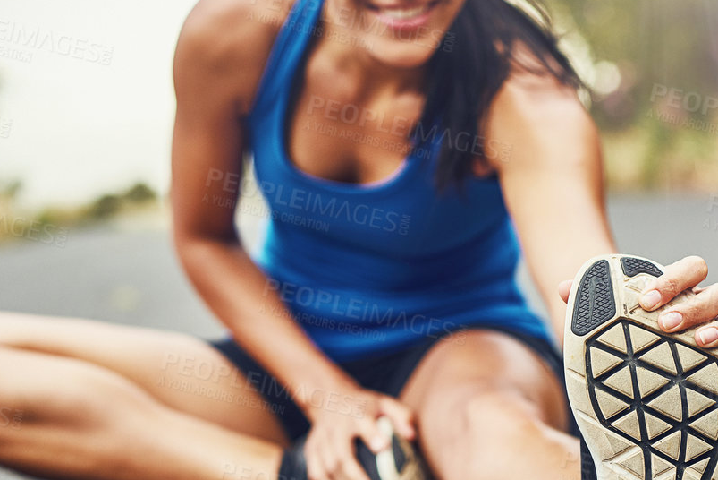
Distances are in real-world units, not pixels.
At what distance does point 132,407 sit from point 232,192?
0.51 meters

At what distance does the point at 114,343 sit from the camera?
83.6 inches

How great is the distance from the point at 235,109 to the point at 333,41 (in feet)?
0.82

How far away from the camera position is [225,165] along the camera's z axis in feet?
6.97

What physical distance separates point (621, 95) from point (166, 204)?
14775 mm

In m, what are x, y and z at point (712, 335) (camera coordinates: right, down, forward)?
(0.42, 0.11, 1.22)

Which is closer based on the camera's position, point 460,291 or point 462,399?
point 462,399

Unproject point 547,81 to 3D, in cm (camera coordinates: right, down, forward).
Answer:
(35, -29, 184)

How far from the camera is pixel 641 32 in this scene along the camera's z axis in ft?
50.6

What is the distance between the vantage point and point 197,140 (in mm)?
2075

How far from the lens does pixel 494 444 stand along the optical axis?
5.30 ft

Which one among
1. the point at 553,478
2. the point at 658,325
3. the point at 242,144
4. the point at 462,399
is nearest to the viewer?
the point at 658,325

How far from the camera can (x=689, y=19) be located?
14.9 m

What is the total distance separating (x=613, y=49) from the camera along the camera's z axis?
619 inches

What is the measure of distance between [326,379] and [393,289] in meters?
0.28

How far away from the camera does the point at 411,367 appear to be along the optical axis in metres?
2.06

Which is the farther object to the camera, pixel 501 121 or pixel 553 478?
pixel 501 121

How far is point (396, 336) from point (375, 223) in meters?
0.26

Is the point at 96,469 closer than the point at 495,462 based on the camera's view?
No

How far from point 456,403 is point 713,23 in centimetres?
1401

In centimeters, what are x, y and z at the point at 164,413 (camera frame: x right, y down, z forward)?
(-40, 36, 204)

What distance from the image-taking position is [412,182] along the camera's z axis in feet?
6.34

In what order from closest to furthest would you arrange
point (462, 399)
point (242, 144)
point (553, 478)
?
point (553, 478)
point (462, 399)
point (242, 144)
